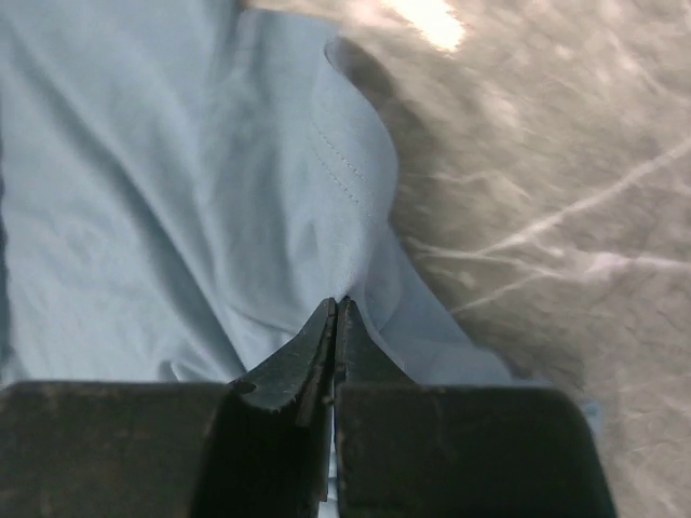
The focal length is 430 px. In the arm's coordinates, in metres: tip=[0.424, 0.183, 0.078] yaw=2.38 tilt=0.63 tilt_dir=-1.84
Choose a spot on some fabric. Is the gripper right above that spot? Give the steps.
Fabric: pixel (200, 167)
Where the gripper would land: (369, 274)
Gap right in the picture ≈ -0.100 m
Gap up in the picture ≈ 0.038 m
Picture right, in the arm's axes = (cos(yaw), sin(yaw)) = (cos(2.38), sin(2.38)) = (-0.724, 0.690)
Picture up, in the arm's axes = (-sin(yaw), cos(yaw)) = (-0.690, -0.724)
Move = gap right × picture right + gap up × picture up = -0.100 × (-0.724, 0.690) + 0.038 × (-0.690, -0.724) = (0.046, -0.097) m
Target = tip + move = (0.424, 0.183) + (0.046, -0.097) = (0.470, 0.086) m
Distance to move = √(0.046² + (-0.097)²) = 0.107 m
Lined up (within 0.02 m)? 0.107 ≥ 0.02, so no
